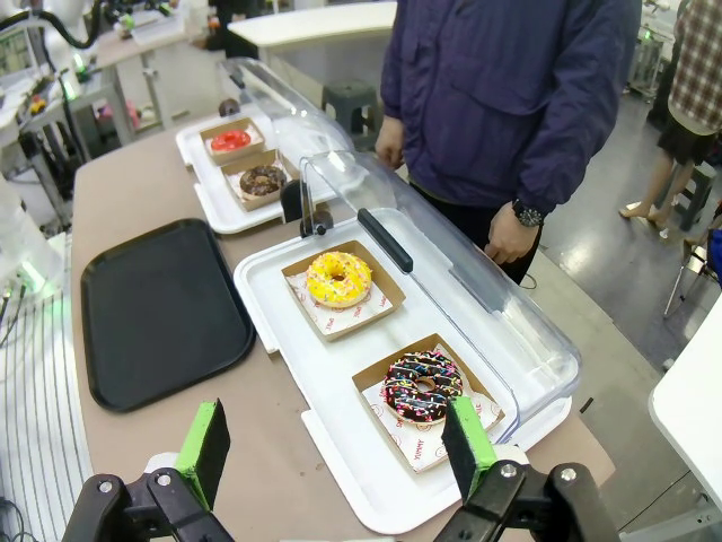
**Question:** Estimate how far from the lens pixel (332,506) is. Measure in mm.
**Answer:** about 405 mm

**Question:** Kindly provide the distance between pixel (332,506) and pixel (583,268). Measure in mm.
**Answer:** about 1845 mm

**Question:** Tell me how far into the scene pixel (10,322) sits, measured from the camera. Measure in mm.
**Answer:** about 696 mm

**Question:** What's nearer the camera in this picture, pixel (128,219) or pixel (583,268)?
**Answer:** pixel (128,219)

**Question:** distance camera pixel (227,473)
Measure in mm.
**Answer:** about 427 mm

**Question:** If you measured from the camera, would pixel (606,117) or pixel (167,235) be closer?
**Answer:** pixel (606,117)

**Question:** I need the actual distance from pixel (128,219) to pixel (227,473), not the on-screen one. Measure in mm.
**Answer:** about 570 mm

